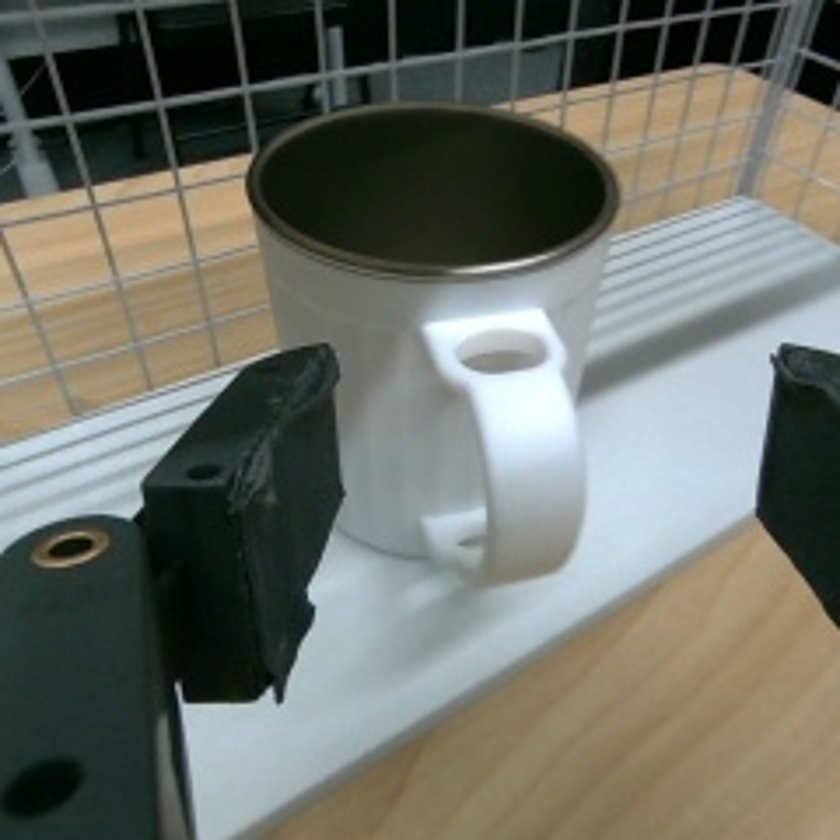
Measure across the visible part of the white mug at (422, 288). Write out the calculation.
Physical size ≈ 12.8 cm
Edge pixels: (393, 551), (443, 106)
Apparent size = √((443 - 393)² + (551 - 106)²) = 448 px
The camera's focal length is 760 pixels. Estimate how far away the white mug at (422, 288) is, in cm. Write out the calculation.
Distance from the camera = focal length · physical size / apparent size = 760 · 12.8 / 448 = 21.7 cm
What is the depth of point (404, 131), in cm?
21.6
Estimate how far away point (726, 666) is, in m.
0.219
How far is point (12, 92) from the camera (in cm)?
159.9
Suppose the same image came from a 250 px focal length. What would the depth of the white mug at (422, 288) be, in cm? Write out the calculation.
Distance from the camera = focal length · physical size / apparent size = 250 · 12.8 / 448 = 7.1 cm
